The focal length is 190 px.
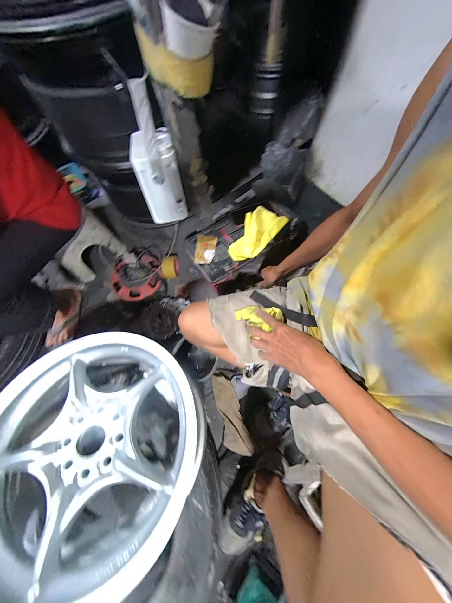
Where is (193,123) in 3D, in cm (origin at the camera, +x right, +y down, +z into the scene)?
(-7.5, -41.6, 45.0)

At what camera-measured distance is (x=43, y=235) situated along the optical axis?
1.840 feet

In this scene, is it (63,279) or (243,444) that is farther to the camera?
(63,279)

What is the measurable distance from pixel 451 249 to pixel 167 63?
503 millimetres

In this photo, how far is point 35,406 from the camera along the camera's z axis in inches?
16.13

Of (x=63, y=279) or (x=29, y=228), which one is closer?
(x=29, y=228)

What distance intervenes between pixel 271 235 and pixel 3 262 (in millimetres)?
783

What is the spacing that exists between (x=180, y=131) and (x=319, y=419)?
67.7 cm

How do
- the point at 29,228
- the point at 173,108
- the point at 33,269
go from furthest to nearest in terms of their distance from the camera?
1. the point at 33,269
2. the point at 29,228
3. the point at 173,108

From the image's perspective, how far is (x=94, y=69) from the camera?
0.479 m

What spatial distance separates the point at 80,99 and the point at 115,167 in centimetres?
16.7

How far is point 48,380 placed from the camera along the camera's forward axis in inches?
16.60

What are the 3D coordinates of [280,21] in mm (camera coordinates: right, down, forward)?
(142, -733, 504)

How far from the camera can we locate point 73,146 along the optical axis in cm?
62.7

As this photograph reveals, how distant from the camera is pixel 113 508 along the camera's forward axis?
0.436 meters

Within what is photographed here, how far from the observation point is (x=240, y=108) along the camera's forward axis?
0.838m

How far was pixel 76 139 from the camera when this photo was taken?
0.595 m

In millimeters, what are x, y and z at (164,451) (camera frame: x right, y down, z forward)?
(-152, 370, 475)

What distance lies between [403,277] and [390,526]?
0.961 ft

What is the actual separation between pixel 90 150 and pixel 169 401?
0.808 metres

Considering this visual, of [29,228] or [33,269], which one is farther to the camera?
[33,269]

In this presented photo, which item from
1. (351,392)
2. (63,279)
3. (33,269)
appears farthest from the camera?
(63,279)

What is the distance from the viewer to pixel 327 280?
0.328 m
